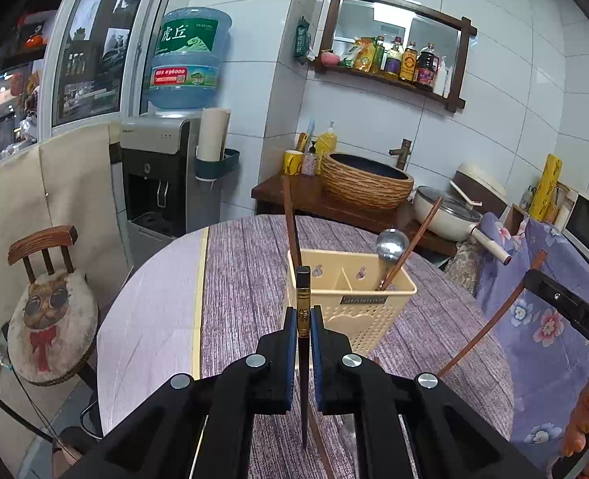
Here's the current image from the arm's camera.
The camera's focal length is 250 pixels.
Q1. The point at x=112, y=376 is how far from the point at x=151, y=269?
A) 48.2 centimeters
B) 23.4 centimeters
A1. B

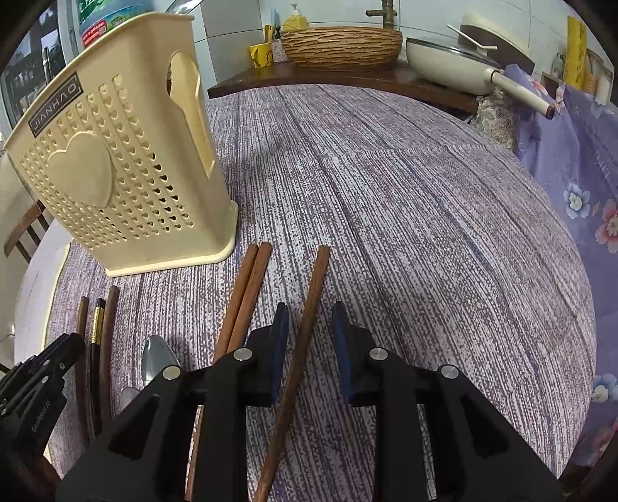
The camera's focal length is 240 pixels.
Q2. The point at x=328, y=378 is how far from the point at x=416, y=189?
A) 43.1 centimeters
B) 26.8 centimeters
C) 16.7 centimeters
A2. C

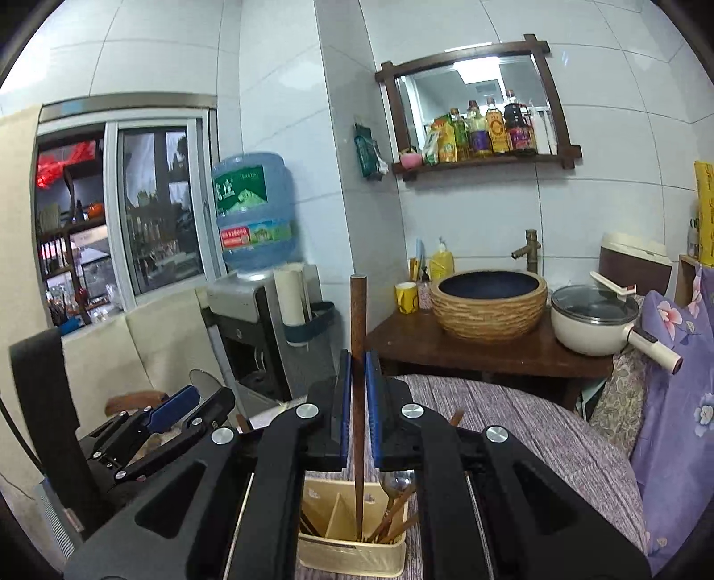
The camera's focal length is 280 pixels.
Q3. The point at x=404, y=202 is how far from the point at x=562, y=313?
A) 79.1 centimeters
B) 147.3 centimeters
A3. A

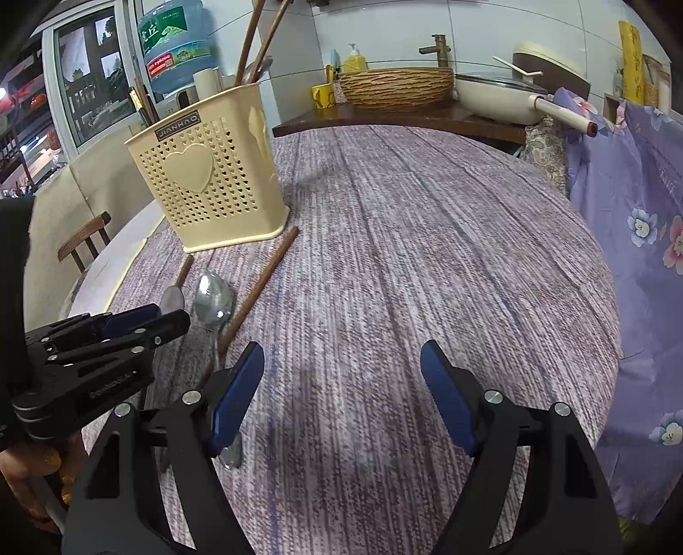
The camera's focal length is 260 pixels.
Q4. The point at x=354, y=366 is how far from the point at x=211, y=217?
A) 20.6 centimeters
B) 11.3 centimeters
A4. A

